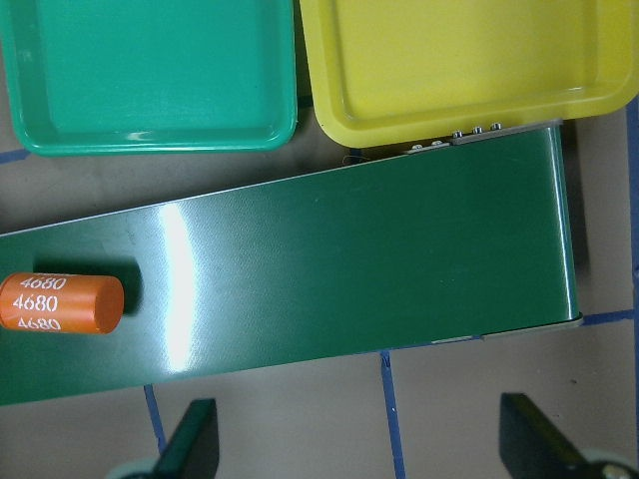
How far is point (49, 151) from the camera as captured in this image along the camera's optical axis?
41.2 centimetres

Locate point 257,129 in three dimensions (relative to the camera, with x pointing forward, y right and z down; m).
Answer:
(0.414, -0.057, -0.099)

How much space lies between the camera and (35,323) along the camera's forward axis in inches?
14.12

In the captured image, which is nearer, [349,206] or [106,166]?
[349,206]

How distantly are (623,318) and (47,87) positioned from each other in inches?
22.55

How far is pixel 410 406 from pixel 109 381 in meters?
0.281

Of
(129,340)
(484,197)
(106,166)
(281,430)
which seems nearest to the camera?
(484,197)

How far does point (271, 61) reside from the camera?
0.405m

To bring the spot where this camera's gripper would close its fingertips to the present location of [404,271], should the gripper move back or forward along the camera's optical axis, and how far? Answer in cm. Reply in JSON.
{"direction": "forward", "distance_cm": 20.5}

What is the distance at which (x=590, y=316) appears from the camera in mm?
432

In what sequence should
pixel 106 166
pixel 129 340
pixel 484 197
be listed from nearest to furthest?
pixel 484 197 < pixel 129 340 < pixel 106 166

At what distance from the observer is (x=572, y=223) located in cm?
41.7

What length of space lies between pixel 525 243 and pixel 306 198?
17.2cm

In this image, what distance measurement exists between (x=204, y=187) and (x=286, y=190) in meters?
0.111

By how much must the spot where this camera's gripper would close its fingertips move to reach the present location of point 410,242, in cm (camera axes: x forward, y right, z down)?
(20.1, 5.8, -5.5)

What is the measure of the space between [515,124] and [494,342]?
20.3 cm

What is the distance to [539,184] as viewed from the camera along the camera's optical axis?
347mm

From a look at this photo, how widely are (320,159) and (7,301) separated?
0.917 ft

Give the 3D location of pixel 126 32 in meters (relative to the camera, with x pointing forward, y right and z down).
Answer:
(0.410, -0.173, -0.184)

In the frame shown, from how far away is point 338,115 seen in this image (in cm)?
39.1

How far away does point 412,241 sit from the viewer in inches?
14.21

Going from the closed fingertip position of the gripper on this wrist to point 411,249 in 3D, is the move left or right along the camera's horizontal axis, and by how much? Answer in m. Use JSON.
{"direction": "right", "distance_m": 0.059}

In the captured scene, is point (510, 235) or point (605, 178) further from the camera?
point (605, 178)

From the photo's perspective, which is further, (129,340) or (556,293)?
(129,340)

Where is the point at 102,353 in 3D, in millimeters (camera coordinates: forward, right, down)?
(395, -187, 97)

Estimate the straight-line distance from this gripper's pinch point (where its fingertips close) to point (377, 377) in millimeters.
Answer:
310

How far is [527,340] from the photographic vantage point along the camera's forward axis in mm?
440
